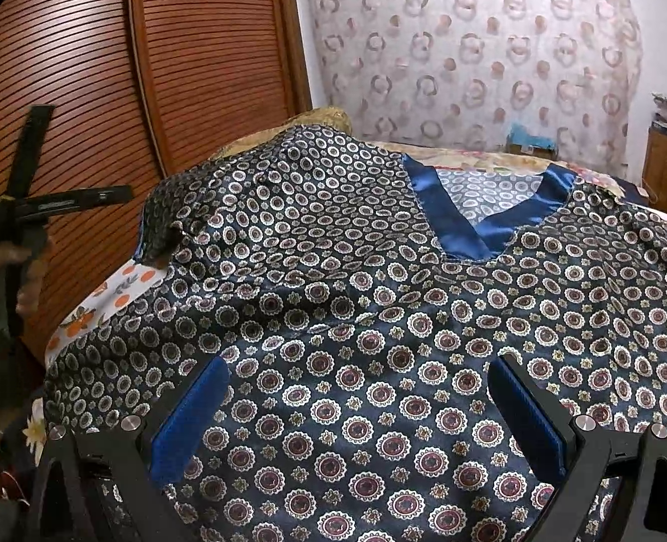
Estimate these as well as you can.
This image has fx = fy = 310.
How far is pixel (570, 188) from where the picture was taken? about 30.9 cm
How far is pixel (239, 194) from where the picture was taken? about 35.9 cm
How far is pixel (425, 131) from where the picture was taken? about 183.1 cm
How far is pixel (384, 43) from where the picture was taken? about 160.7 cm
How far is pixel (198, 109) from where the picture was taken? about 81.8 cm
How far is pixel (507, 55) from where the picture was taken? about 129.8 cm
